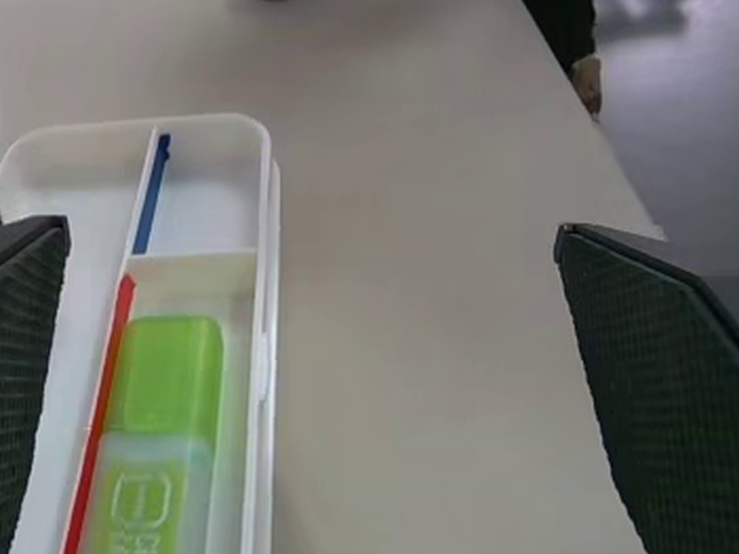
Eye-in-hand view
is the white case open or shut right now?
The white case is open, with its compartments showing.

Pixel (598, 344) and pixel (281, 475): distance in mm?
Around 96 millimeters

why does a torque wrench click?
It clicks to tell you the set torque has been reached.

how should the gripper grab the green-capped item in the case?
Gently, by its sides, from above.

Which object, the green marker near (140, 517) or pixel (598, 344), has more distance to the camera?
The green marker near (140, 517)

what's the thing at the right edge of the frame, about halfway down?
A dark, ridged gripper finger.

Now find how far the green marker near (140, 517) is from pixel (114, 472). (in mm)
Around 11 millimeters

